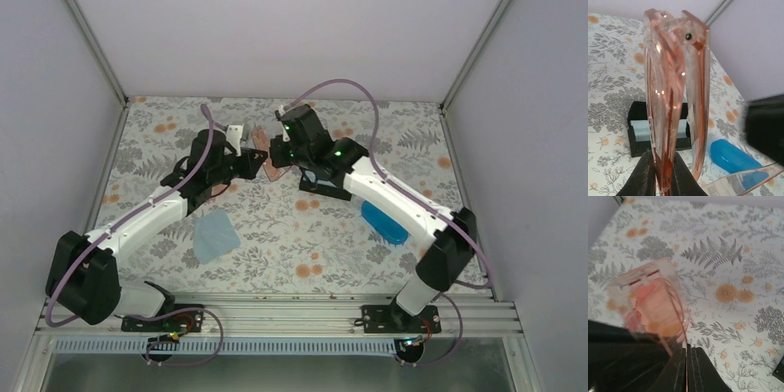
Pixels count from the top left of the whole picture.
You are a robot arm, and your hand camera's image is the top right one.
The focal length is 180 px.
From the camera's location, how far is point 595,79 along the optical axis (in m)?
0.342

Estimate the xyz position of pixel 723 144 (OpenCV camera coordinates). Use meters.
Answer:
(0.086, 0.109, 0.434)

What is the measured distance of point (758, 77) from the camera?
701 millimetres

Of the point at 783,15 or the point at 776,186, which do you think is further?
the point at 783,15

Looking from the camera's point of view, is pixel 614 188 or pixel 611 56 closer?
pixel 614 188

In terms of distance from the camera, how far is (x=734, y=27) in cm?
72.9

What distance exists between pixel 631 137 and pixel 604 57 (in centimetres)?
20.4

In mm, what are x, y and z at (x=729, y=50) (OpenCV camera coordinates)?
(173, -196, 755)

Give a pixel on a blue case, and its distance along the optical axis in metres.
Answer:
(730, 157), 0.422 metres

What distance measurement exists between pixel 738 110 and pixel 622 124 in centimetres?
42.5

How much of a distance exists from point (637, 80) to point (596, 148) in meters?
0.189

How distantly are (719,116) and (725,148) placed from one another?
0.133 meters

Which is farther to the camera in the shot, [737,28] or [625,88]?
[737,28]

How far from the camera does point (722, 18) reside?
75.3 centimetres

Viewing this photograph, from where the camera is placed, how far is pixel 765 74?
26.94 inches

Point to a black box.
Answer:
(638, 134)

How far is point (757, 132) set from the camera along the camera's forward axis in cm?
7.9

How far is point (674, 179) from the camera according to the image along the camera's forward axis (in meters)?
0.065

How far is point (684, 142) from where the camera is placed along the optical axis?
0.385 m
